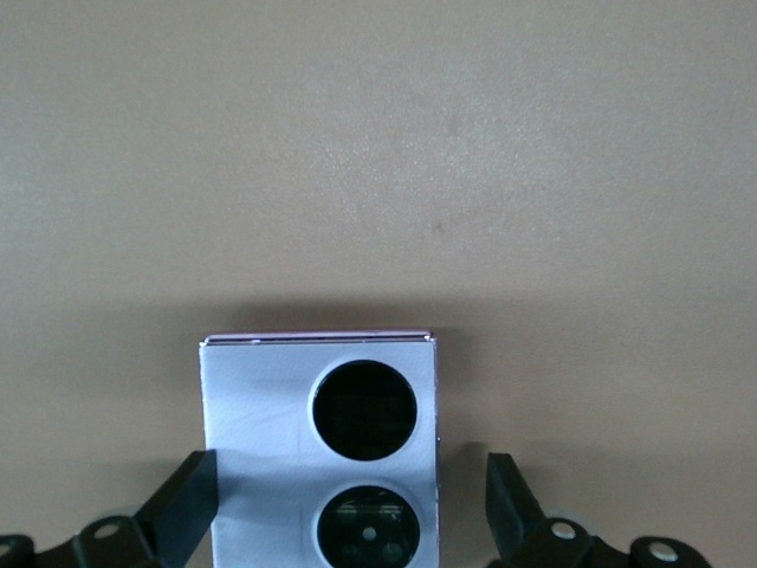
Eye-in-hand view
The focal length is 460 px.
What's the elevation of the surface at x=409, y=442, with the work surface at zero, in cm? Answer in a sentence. Its height is 1.6 centimetres.
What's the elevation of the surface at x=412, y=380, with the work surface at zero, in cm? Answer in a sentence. Its height is 1.6 centimetres.
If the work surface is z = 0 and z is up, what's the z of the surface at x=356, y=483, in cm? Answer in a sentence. It's 1.6 centimetres up.
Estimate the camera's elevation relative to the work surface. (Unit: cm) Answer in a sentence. The camera is at 15.2 centimetres.
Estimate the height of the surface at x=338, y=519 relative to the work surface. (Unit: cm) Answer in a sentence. Its height is 1.6 centimetres.
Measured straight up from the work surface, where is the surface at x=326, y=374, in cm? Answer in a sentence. It's 1.6 centimetres up.
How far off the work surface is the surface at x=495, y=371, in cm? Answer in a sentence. It's 0.0 centimetres up.
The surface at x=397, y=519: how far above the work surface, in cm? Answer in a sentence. Its height is 1.6 centimetres.
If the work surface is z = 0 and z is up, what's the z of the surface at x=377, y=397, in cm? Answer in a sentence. Its height is 1.6 centimetres.
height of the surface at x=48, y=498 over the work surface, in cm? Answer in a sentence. It's 0.0 centimetres up.
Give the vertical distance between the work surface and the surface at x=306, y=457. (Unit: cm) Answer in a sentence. Its height is 1.6 centimetres.
